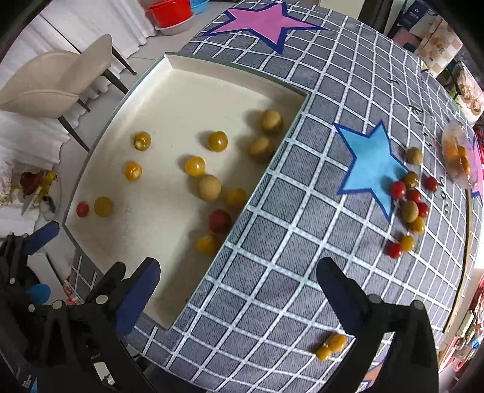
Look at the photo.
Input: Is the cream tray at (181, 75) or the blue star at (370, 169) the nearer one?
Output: blue star
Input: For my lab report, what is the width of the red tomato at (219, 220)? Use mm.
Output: 22
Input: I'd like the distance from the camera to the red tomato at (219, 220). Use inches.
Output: 6.7
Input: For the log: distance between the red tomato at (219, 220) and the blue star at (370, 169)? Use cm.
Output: 18.4
